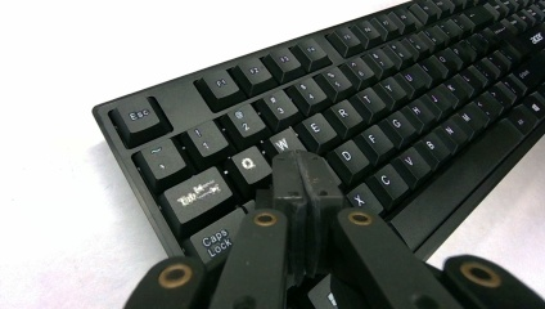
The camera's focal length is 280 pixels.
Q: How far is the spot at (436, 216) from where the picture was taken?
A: 127 millimeters, roughly.
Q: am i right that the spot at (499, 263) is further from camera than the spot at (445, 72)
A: No.
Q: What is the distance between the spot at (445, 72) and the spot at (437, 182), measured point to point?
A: It comes to 81 millimeters.
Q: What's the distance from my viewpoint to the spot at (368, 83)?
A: The spot at (368, 83) sits about 155 millimeters away.
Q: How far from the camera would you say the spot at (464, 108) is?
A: It's about 163 millimeters away.
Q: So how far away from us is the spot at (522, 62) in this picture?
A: Looks like 209 millimeters.
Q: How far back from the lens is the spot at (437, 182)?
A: 135 millimeters.
